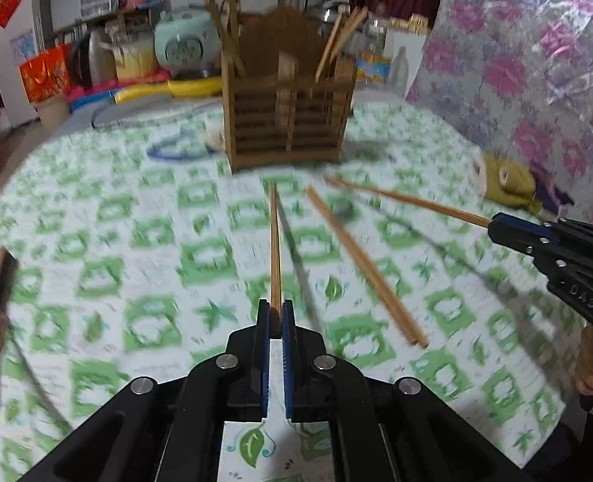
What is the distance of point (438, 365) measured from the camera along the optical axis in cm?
16.8

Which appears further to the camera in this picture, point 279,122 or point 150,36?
point 150,36

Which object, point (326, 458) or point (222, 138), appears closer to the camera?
point (326, 458)

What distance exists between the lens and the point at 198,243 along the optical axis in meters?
0.222

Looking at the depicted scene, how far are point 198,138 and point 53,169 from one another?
9.78 inches

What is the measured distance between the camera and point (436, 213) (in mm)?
294

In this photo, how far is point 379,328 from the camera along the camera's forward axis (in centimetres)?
18.8

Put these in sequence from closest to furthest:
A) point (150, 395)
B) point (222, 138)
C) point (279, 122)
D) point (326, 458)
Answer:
point (150, 395), point (326, 458), point (279, 122), point (222, 138)

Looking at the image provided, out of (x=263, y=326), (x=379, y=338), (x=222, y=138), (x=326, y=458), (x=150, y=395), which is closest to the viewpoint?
(x=150, y=395)

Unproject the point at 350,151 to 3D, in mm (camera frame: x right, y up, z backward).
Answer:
(79, 127, -374)

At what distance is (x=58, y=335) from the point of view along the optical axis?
0.137m

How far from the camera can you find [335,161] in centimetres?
34.9

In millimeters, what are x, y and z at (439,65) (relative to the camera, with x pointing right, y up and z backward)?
(417, 491, -577)

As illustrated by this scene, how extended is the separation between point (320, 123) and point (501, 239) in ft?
0.754

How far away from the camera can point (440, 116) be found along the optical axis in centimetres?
66.5

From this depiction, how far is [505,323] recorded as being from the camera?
195 millimetres

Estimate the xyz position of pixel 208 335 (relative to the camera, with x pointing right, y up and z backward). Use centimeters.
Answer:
(-5.8, -6.3, -16.8)

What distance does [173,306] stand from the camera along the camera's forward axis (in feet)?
0.583

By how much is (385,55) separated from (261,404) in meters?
0.900

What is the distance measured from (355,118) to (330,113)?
0.221m

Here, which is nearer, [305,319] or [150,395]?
[150,395]

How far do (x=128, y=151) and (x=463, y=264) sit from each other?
445mm

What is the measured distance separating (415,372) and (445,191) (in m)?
0.263
